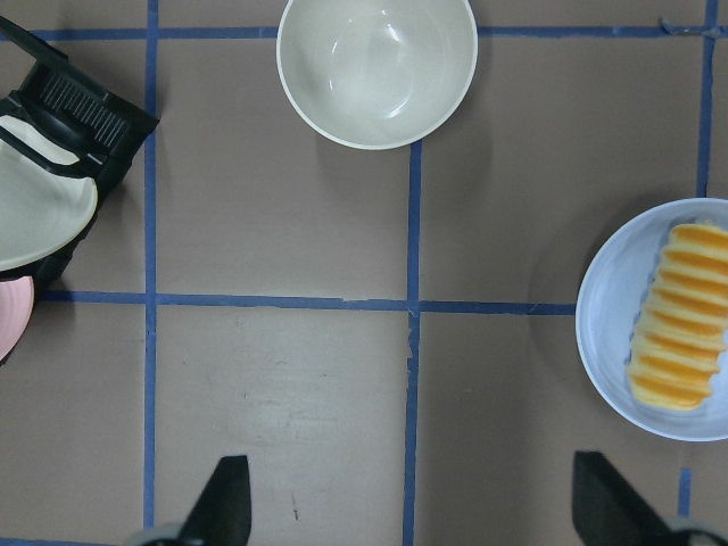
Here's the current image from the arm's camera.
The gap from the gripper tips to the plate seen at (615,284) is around 36.2 cm.
